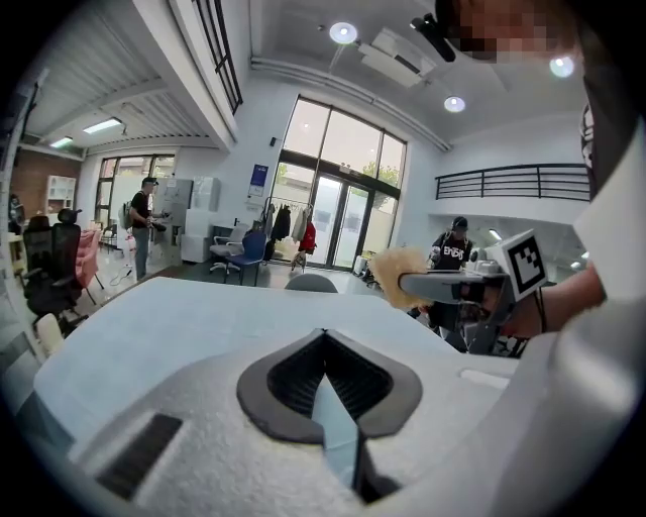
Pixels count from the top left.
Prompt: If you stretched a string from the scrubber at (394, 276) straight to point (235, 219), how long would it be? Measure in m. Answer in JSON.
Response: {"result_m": 3.43}

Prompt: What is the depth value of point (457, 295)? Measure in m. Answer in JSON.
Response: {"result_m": 0.13}

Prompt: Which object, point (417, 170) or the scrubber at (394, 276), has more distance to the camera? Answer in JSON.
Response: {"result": "point (417, 170)"}

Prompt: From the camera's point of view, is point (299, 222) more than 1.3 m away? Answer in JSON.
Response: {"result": true}

